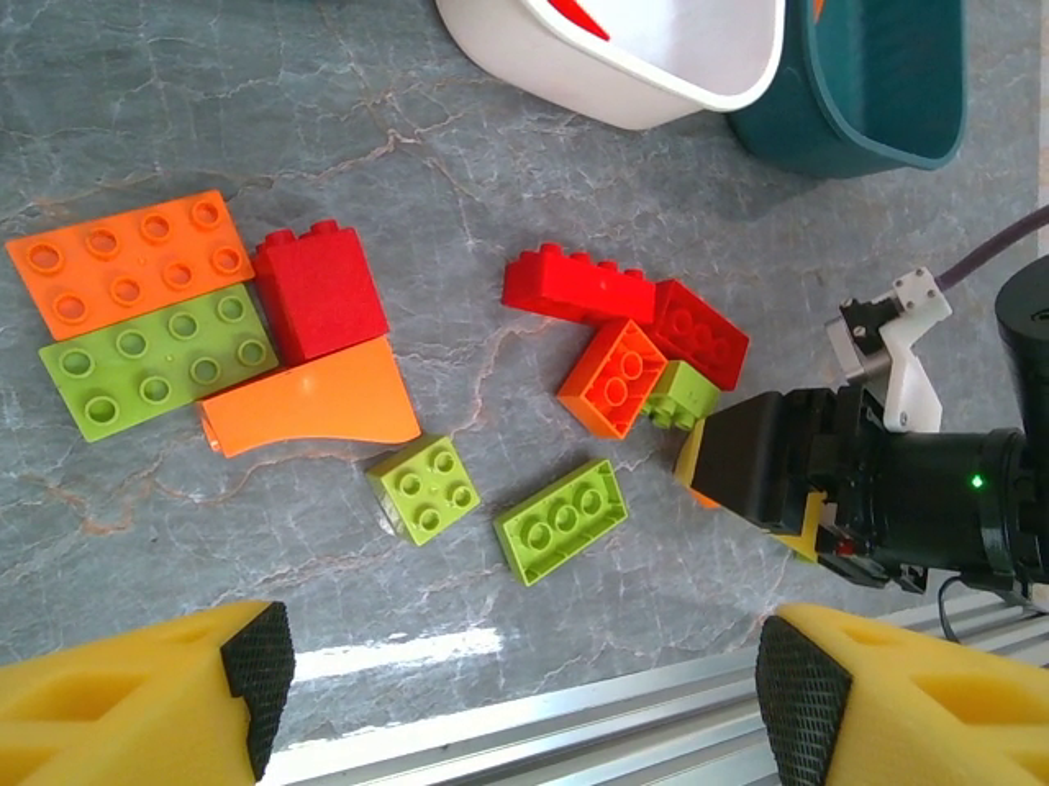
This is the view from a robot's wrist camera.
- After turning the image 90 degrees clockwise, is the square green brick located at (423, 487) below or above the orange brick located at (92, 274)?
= below
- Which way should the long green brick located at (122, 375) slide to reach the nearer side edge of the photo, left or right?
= left
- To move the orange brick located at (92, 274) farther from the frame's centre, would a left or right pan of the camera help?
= right
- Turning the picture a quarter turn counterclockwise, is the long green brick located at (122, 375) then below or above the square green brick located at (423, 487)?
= below
